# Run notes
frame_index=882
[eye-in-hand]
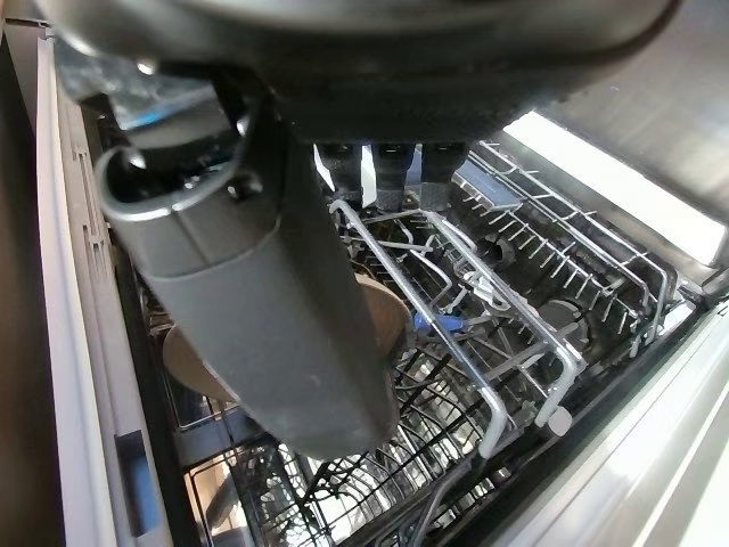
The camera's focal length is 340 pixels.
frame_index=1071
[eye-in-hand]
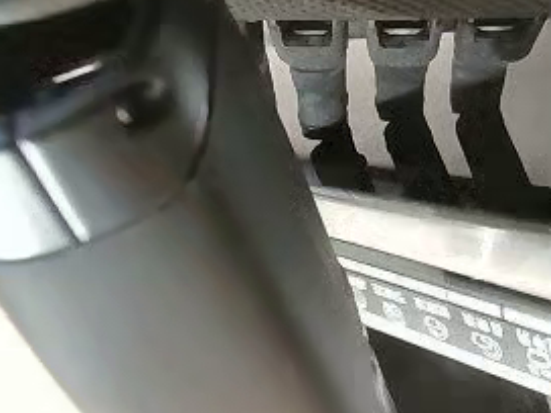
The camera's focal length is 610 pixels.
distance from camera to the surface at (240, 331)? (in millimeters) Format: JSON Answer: {"result_mm": 65}
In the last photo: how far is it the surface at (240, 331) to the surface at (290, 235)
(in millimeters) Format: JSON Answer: {"result_mm": 12}
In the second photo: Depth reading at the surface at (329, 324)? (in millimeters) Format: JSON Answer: {"result_mm": 72}
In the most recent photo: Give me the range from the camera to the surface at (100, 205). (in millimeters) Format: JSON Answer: {"result_mm": 56}
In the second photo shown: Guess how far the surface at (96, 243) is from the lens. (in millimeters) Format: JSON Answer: {"result_mm": 58}
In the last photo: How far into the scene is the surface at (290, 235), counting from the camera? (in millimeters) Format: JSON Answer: {"result_mm": 67}
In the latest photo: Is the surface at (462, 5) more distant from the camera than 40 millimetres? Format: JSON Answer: {"result": true}
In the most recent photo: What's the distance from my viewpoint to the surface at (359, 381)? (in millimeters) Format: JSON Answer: {"result_mm": 79}
